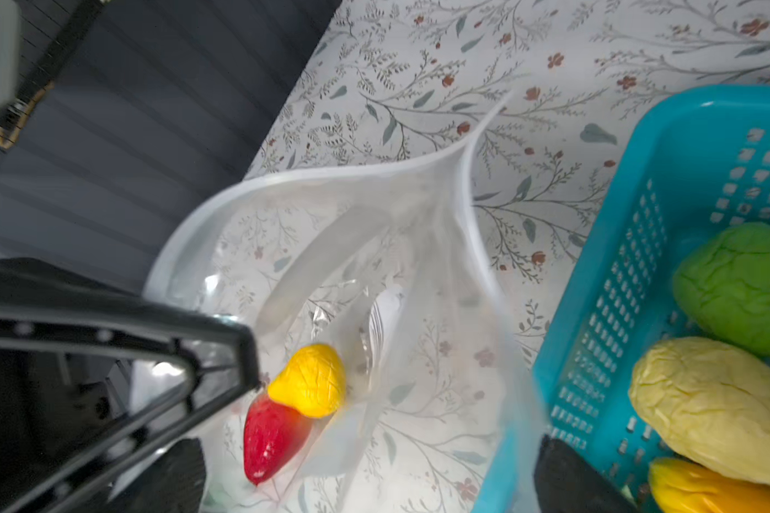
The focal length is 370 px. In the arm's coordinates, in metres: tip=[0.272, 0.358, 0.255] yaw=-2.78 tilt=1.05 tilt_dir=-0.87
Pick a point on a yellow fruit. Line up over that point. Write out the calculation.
Yellow fruit: pixel (307, 386)
Where the gripper would land: (492, 459)
Error right in the picture ≈ -0.150 m
Error up in the picture ≈ 0.050 m
Picture right, in the arm's axes = (cos(yaw), sin(yaw)) = (cos(-2.78), sin(-2.78)) = (-0.935, -0.354)
Picture up, in the arm's axes = (-sin(yaw), cos(yaw)) = (0.354, -0.935)
Move = error right × picture right + error up × picture up = -0.150 × (-0.935, -0.354) + 0.050 × (0.354, -0.935) = (0.158, 0.006) m
Target = tip + move = (0.272, 0.358) + (0.158, 0.006) = (0.430, 0.364) m
Length of the move = √(0.158² + 0.006²) = 0.158 m
Lined up before moving (within 0.02 m)? 0.158 ≥ 0.02, so no
